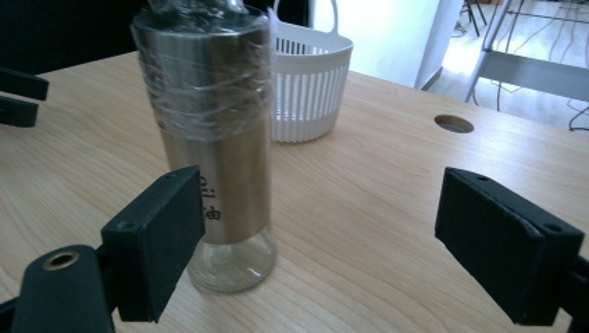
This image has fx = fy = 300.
What depth does the camera see the bottle near column 209, row 139 at?
Around 5.0 inches
What's the camera depth reading for the surface at column 506, row 85?
Around 87.1 inches
For this image, determine the depth of the surface at column 378, row 14.
Around 65.7 inches
Which one's further back, the surface at column 225, row 280 or the surface at column 63, row 113?
The surface at column 63, row 113
Which sits in front relative to the camera, the surface at column 428, row 317 or the surface at column 579, row 147?
The surface at column 428, row 317
So how far away from us is the surface at column 450, row 114 in this picture?
Around 16.7 inches
How far is the surface at column 378, row 14 located from the surface at column 450, row 114?
Around 58.5 inches
